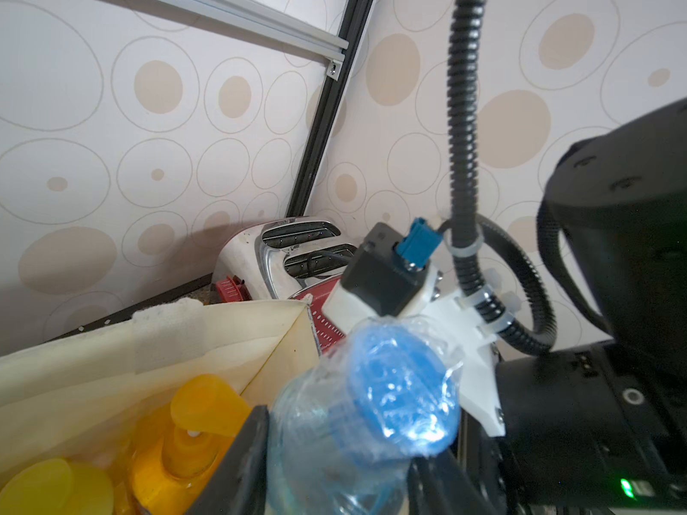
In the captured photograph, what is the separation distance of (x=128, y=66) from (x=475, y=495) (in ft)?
1.45

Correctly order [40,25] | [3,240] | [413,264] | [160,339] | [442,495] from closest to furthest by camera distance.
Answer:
[442,495] < [413,264] < [160,339] < [40,25] < [3,240]

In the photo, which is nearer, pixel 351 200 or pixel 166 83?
pixel 166 83

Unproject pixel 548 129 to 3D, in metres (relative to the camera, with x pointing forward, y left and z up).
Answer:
(0.422, -0.295, 0.173)

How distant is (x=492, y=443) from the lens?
12.6 centimetres

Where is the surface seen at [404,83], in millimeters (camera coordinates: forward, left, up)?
(513, -108, 288)

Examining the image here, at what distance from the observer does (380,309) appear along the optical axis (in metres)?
0.13

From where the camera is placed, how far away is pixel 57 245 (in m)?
0.36

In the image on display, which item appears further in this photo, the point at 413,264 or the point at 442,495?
the point at 413,264

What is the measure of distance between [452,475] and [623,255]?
7.4cm

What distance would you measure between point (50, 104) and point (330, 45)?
15.42 inches

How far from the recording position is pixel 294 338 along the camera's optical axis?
217 mm

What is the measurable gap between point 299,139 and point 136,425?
1.769ft

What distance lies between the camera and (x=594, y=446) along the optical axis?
0.11 m

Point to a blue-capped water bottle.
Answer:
(373, 401)

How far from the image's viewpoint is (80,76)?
0.29m

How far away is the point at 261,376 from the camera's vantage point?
0.755 feet

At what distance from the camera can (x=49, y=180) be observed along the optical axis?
1.035ft
